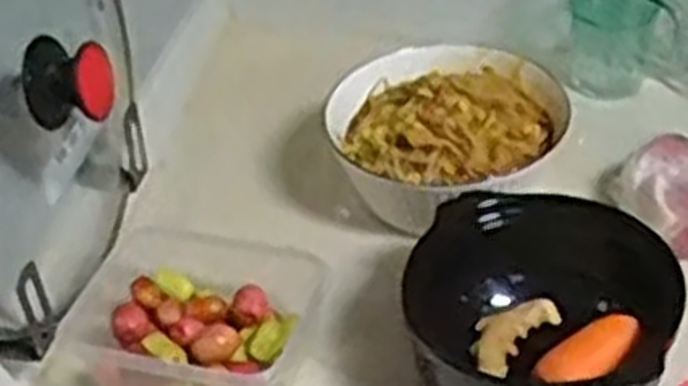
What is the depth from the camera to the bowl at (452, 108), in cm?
98.9
